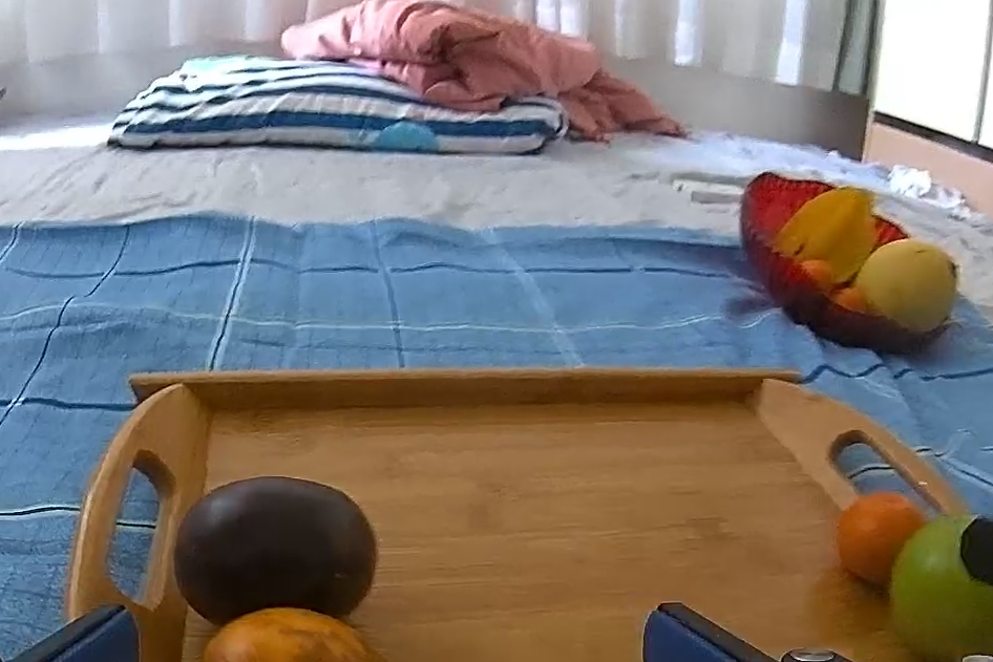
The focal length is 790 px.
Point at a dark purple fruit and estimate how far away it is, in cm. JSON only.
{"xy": [275, 551], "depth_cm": 22.3}
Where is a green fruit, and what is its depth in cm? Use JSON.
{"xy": [952, 593], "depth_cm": 22.1}
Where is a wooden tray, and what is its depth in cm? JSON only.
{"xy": [537, 514], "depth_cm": 32.5}
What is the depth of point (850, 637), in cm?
26.0
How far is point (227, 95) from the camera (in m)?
1.133
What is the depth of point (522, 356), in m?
0.485
